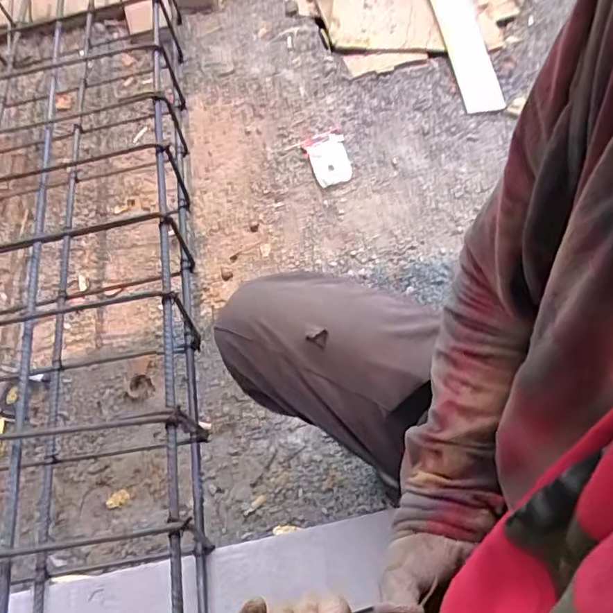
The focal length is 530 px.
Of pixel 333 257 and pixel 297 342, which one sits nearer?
pixel 297 342

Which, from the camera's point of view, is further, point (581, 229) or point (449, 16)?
point (449, 16)

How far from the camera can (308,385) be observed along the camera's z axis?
0.527 m

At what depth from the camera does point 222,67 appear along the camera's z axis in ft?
3.590

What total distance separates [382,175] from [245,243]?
0.285m

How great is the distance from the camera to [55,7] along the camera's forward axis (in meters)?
1.094

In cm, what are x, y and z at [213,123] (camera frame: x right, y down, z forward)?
(-18.3, -36.1, 103.7)

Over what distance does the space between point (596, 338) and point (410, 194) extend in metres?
0.745

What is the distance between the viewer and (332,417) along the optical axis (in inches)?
21.01

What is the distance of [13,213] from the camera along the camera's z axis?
0.962 metres

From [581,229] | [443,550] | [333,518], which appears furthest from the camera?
[333,518]

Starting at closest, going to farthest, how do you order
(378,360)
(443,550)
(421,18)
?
1. (443,550)
2. (378,360)
3. (421,18)

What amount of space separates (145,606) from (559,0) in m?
1.296

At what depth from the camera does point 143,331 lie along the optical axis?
0.873 m

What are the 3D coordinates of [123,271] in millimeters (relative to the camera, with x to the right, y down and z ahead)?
(-320, -61, 920)

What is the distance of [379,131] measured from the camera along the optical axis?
3.328 ft

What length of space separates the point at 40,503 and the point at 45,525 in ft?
0.109

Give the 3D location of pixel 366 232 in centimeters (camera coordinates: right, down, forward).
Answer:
(10.6, -13.0, 92.9)

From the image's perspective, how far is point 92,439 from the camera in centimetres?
78.1

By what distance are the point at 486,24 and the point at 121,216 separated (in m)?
0.823

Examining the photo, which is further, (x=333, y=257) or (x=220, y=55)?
(x=220, y=55)

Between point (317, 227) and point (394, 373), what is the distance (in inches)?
19.35

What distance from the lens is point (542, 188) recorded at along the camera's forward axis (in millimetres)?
272
